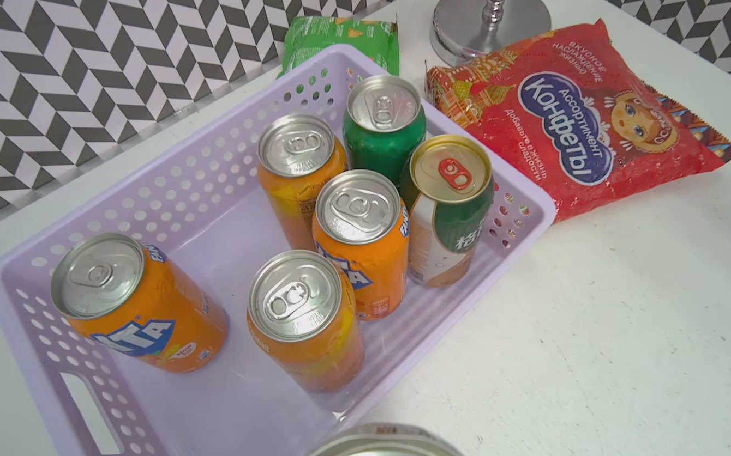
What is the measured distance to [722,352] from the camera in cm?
29.4

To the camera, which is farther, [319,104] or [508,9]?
[508,9]

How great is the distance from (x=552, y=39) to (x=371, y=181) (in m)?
0.31

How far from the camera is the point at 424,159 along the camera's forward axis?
0.26 metres

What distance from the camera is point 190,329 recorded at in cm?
25.8

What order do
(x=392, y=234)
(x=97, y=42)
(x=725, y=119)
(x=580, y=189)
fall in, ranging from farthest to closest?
(x=725, y=119) → (x=97, y=42) → (x=580, y=189) → (x=392, y=234)

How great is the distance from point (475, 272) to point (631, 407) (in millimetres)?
156

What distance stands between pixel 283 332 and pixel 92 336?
0.391 feet

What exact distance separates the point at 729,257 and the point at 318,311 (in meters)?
0.39

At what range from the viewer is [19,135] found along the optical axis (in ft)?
1.26

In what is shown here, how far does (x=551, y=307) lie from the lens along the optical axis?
0.32 metres

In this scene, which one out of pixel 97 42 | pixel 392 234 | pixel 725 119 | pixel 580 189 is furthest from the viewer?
pixel 725 119

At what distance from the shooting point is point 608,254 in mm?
344

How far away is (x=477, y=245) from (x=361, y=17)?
1.197 ft

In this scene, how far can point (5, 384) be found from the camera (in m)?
0.30

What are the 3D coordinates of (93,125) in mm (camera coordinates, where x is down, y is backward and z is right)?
(-101, -420, -295)

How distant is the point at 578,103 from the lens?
37.7 cm

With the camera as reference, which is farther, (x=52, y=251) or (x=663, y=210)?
(x=663, y=210)

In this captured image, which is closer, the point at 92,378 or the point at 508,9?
the point at 92,378

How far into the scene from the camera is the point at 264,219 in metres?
0.38

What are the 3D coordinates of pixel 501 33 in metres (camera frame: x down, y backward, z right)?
(-0.220, -0.482, 0.169)

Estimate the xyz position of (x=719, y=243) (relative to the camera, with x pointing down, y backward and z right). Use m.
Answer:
(0.014, -0.345, 0.336)

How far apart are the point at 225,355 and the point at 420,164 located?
221 millimetres
